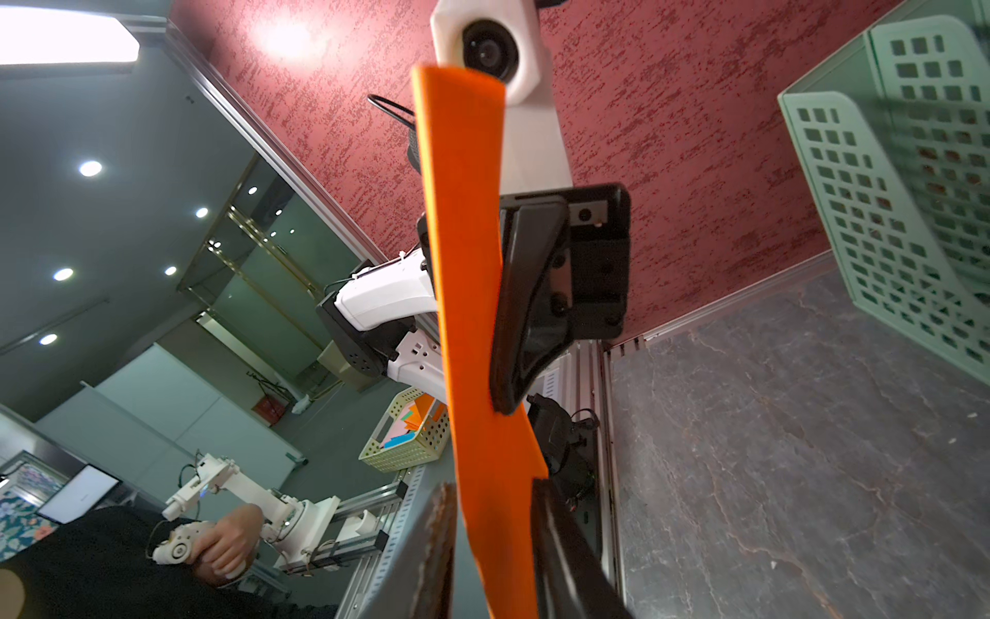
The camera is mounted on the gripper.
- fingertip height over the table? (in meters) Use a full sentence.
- The tool tip's height over the table is 0.370 m.
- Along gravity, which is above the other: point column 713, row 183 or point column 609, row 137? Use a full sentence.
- Of point column 713, row 183 and point column 609, row 137, point column 609, row 137 is higher.
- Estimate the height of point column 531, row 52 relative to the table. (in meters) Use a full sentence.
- Point column 531, row 52 is 0.445 m above the table.
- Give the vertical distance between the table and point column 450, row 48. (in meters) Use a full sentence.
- Measured up from the table, point column 450, row 48 is at 0.463 m.
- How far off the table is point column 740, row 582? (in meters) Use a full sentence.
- Relative to the table, the height of point column 740, row 582 is 0.000 m.
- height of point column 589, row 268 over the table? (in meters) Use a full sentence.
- Relative to the table, the height of point column 589, row 268 is 0.362 m.
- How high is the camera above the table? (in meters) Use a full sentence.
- The camera is 0.437 m above the table.
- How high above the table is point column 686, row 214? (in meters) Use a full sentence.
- Point column 686, row 214 is 0.133 m above the table.
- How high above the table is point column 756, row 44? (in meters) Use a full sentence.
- Measured up from the table, point column 756, row 44 is at 0.290 m.
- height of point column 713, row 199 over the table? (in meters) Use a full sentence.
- Measured up from the table, point column 713, row 199 is at 0.133 m.
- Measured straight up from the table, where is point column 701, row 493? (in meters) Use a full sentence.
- Relative to the table, the height of point column 701, row 493 is 0.000 m.
